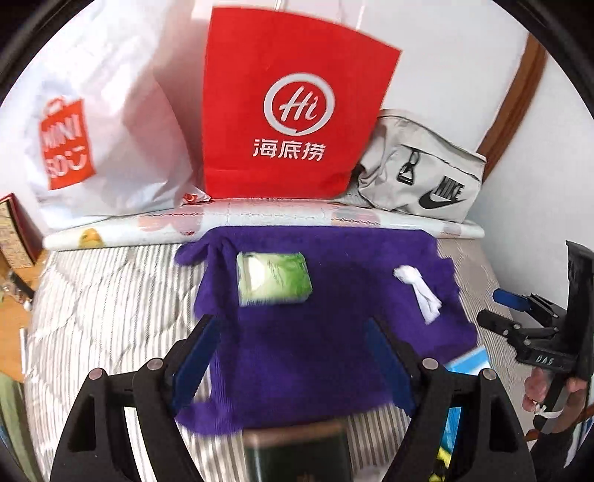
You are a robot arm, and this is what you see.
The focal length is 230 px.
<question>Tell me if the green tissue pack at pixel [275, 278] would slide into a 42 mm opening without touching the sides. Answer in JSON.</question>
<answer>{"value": false}</answer>
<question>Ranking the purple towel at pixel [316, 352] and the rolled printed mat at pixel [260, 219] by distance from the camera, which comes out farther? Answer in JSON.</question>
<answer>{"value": "rolled printed mat"}</answer>
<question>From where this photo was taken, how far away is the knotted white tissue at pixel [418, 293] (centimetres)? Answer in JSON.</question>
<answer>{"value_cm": 28.8}</answer>
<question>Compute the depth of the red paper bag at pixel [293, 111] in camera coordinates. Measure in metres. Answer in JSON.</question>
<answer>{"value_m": 0.231}</answer>
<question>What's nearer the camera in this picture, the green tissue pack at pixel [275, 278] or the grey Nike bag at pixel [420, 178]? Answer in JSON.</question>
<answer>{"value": "green tissue pack"}</answer>
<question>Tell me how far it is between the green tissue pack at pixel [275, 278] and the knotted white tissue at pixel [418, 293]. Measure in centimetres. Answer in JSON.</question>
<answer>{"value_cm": 20.6}</answer>
